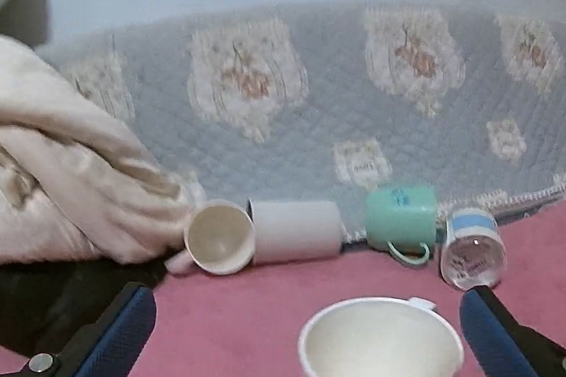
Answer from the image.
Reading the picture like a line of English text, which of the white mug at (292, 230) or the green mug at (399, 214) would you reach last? The green mug
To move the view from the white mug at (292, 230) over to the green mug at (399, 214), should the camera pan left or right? Right
